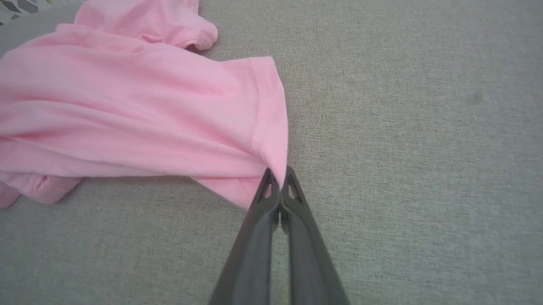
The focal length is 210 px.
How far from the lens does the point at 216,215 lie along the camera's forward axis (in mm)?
145

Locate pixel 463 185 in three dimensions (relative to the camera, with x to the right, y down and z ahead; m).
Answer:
(0.121, 0.021, 0.130)

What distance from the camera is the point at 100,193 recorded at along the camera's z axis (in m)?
0.163

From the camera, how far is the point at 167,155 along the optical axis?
137 mm

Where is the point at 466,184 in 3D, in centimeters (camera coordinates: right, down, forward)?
(12.3, 2.1, 13.0)

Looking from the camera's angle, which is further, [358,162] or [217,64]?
[217,64]

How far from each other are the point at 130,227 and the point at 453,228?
0.214 meters

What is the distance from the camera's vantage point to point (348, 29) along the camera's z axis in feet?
0.660

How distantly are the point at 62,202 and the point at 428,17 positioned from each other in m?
0.369

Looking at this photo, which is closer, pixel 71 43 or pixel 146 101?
pixel 146 101

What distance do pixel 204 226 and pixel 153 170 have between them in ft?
0.166

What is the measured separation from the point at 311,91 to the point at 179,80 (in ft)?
0.336

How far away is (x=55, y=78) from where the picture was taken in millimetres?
150

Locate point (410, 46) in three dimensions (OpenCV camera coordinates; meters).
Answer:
(0.122, -0.093, 0.182)

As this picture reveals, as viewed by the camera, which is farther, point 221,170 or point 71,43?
point 71,43

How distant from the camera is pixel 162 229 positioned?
14.7 centimetres

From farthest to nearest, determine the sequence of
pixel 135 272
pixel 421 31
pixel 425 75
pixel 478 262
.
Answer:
pixel 421 31
pixel 425 75
pixel 135 272
pixel 478 262

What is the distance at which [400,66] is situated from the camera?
0.173 m

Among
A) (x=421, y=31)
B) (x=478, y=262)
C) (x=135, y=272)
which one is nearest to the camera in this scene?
(x=478, y=262)

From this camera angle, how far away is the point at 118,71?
15.7 centimetres

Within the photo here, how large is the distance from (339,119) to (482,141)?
9.6 cm

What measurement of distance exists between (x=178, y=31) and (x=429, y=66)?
0.720 ft

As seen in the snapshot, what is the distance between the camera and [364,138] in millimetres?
150
